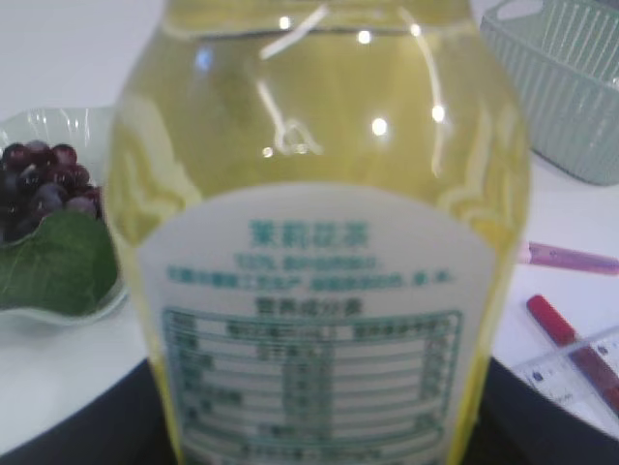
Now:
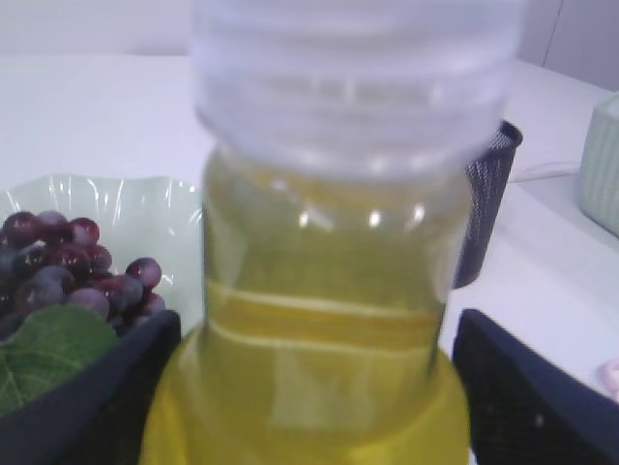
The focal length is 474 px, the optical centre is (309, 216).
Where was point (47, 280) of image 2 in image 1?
[48, 193]
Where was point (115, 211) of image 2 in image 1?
[85, 134]
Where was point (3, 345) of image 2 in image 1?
[28, 238]
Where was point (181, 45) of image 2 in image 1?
out of view
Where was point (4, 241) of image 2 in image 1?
[4, 166]
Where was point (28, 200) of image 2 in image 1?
[13, 131]
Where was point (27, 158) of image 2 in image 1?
out of view
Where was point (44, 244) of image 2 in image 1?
[35, 167]
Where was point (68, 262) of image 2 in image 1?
[58, 179]
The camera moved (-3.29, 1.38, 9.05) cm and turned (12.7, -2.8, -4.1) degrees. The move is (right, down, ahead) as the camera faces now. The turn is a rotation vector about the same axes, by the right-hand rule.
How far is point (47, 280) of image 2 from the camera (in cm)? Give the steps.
Same point in image 1: (48, 193)
Lens distortion: small
With the camera's turn undone = (48, 193) rotated by (-12.7, 2.8, 4.1) degrees = (74, 280)
Parallax in x = 74 − 47 = 27 px
Pixels from centre = 74 − 309 = -235 px
Depth = (focal length × move right − pixels from centre × move ahead) ÷ parallax = (474 × (-3.29) − (-235) × 9.05) ÷ 27 = (-1559.46 − (-2126.75)) ÷ 27 = 567.29 ÷ 27 = 21.0 cm
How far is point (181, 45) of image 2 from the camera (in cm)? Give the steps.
Same point in image 1: out of view, so can't triangulate
Depth by eye ≈ 84.3 cm
